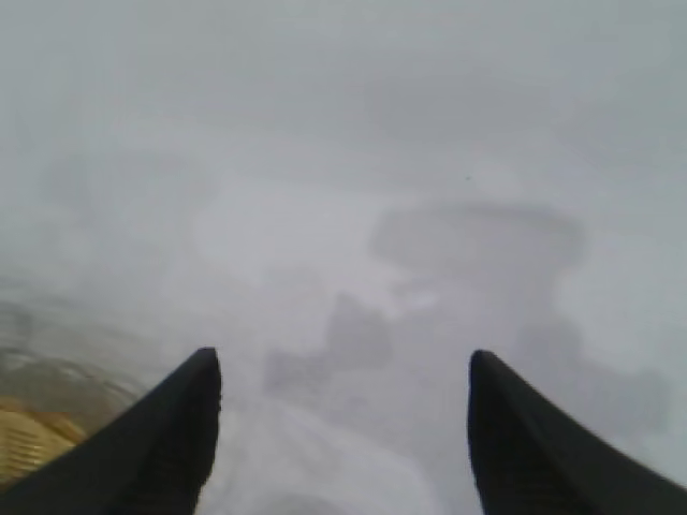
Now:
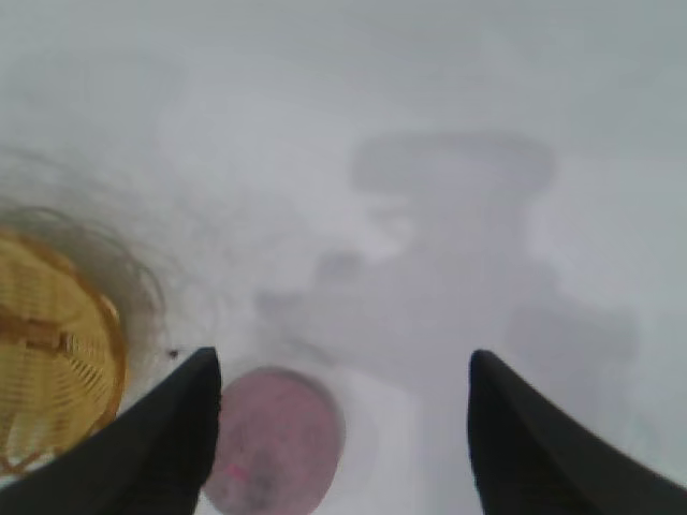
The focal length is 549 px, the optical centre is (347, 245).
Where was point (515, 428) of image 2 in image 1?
on the gripper
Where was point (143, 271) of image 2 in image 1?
hidden
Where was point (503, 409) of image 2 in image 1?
on the gripper
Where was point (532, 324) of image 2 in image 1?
hidden
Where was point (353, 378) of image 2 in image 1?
out of view
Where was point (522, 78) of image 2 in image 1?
[524, 210]
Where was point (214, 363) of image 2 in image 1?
on the gripper
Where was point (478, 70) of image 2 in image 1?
[479, 204]
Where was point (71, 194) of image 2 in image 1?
[85, 348]
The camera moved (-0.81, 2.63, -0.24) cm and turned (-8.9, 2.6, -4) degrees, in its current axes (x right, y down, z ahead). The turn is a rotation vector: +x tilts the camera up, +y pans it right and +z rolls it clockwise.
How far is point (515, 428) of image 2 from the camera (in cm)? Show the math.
Match in image 1: it moves with the camera, so can't triangulate
Depth by eye ≈ 9.3 cm
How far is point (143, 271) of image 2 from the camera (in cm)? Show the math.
Match in image 1: hidden, so can't triangulate
Depth by eye ≈ 29.2 cm
